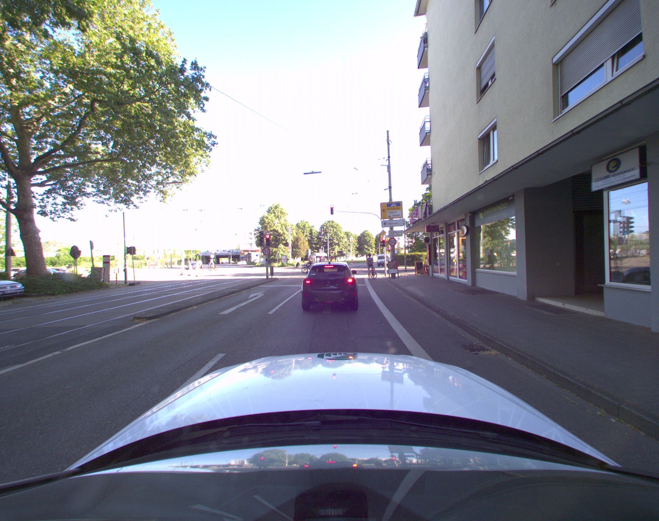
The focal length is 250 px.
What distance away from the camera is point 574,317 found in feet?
16.4

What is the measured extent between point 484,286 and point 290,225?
55768mm

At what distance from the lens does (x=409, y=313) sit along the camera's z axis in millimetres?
6806

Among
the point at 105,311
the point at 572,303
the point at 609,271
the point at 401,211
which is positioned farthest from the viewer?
the point at 401,211

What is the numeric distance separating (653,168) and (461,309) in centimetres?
410

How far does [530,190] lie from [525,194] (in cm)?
18

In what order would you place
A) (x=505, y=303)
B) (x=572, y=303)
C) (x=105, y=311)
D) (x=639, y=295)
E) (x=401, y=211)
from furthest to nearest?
(x=401, y=211), (x=105, y=311), (x=505, y=303), (x=572, y=303), (x=639, y=295)

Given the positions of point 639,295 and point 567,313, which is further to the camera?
point 567,313

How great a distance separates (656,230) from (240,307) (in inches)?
367

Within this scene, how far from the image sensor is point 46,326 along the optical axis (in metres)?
6.06

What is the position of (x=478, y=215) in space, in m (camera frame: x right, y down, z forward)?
(5.92, -1.77, 10.13)

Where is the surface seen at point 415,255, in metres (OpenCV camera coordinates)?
(11.91, -0.45, 36.29)

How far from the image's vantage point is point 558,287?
696 centimetres

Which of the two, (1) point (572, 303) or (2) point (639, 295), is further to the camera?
(1) point (572, 303)

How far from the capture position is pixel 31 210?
1451cm

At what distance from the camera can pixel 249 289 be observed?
12.7m

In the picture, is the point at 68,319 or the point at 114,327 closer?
the point at 114,327

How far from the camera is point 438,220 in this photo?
1300cm

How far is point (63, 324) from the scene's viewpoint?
6.13 m

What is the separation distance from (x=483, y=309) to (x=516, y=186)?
142 inches

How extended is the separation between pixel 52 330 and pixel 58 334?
29.5 inches

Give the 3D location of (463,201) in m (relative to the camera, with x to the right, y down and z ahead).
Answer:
(4.43, -1.96, 8.47)

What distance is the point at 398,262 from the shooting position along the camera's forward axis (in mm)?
36757
